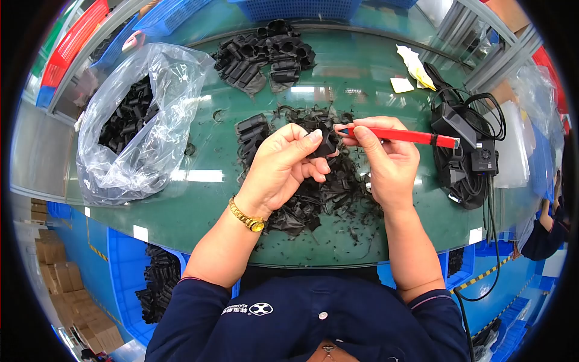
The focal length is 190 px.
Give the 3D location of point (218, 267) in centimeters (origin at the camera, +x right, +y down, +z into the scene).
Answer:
(-11.8, 14.2, 24.8)

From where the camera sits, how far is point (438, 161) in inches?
12.32

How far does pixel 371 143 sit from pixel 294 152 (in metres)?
0.090

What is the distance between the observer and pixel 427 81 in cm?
33.5

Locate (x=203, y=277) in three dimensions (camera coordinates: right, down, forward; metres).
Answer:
(-0.150, 0.168, 0.249)

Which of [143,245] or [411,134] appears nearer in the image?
[411,134]

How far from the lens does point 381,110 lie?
0.687 meters

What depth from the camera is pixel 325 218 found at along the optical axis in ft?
1.054

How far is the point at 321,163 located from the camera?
0.215 meters

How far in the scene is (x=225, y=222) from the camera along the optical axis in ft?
0.783

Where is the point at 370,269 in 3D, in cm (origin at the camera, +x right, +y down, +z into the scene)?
(22.7, 27.7, 46.8)

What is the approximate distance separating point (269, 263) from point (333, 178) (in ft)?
0.637

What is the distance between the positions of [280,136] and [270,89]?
0.628ft

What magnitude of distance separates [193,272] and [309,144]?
0.277 meters

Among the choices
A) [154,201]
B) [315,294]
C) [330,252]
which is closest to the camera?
[315,294]

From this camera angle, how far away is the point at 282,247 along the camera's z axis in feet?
1.044

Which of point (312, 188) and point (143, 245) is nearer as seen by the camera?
point (312, 188)

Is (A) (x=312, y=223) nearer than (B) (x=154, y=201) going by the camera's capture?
Yes

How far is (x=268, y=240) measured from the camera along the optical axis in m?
0.320

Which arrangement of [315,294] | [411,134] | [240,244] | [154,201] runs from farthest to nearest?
[154,201]
[240,244]
[315,294]
[411,134]

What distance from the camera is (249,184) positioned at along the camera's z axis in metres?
0.222

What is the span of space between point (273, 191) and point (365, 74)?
0.760m

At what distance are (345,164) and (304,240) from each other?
0.155 metres
